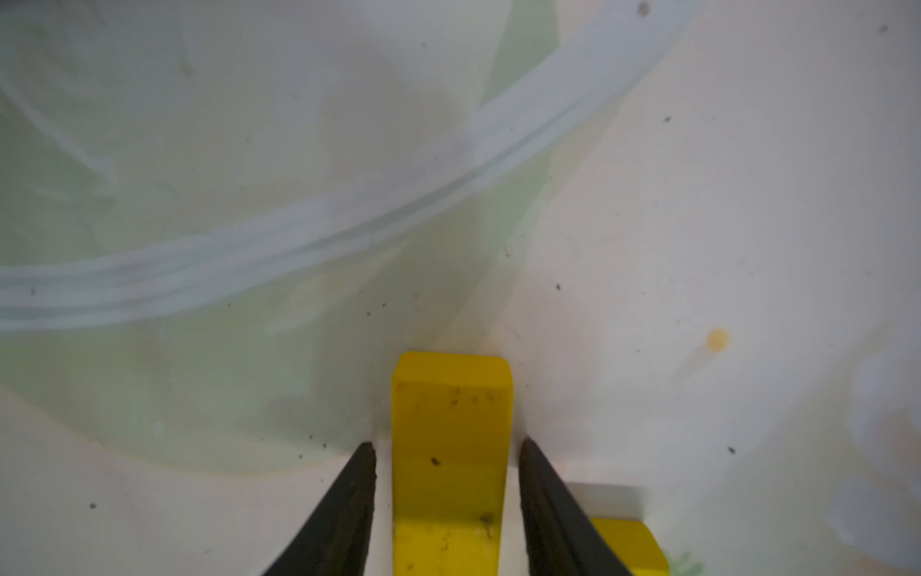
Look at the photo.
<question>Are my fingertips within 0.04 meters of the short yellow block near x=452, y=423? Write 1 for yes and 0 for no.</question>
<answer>1</answer>
